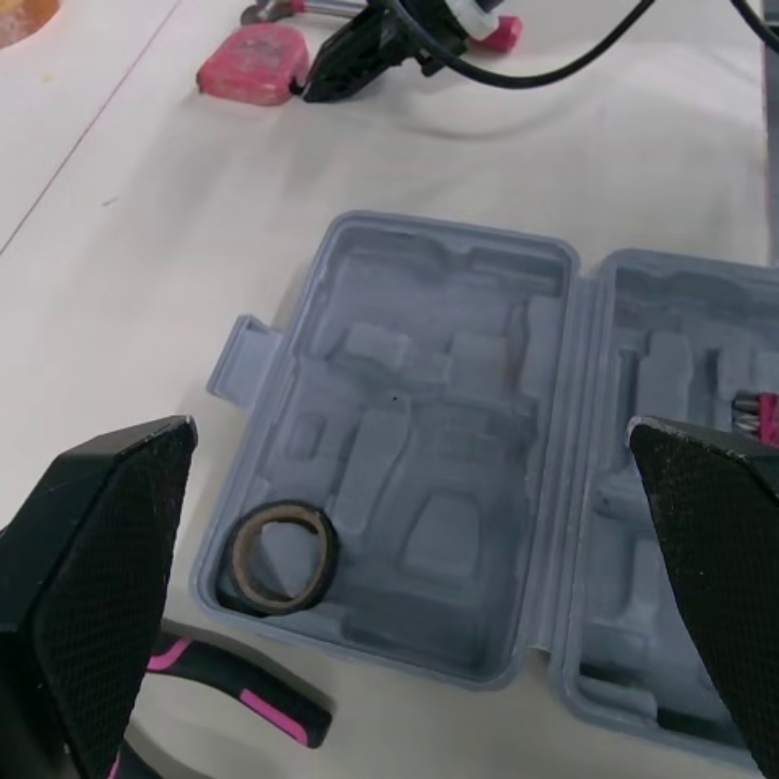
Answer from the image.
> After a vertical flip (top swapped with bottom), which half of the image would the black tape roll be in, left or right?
left
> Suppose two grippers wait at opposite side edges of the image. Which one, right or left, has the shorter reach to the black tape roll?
left
